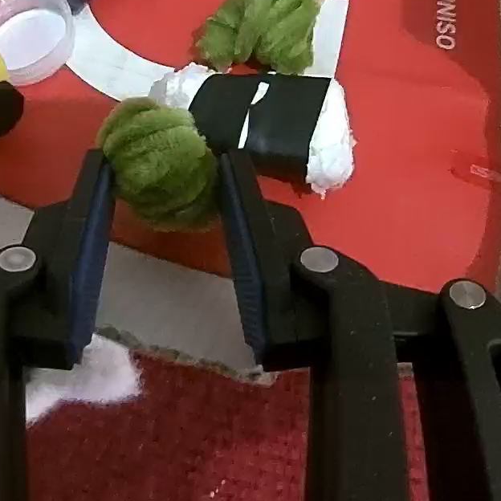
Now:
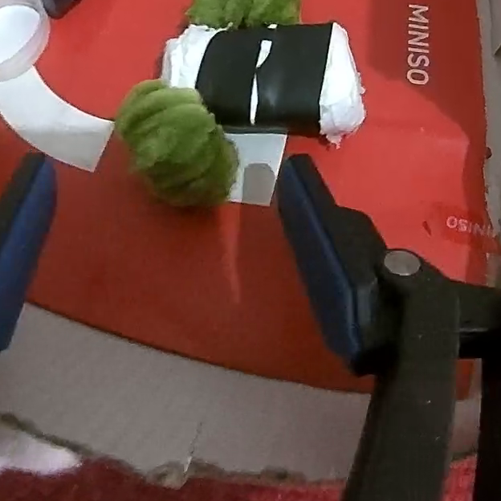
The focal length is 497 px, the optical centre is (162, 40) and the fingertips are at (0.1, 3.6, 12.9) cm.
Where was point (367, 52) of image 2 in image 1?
[401, 18]
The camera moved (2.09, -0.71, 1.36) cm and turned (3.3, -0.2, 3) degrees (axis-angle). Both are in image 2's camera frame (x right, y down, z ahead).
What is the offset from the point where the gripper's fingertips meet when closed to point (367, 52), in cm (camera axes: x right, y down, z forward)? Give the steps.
Same point in image 1: (401, 18)
Lens distortion: too large to triangulate
Depth by eye ~ 15.8 cm
Right of the camera ~ 6.9 cm
Down from the camera ~ 0.4 cm
From the fingertips = (right, down, depth) - fingertips = (6.9, 0.4, 15.8) - (0.1, 3.6, 12.9) = (6.8, -3.2, 2.9) cm
Between the fingers? no
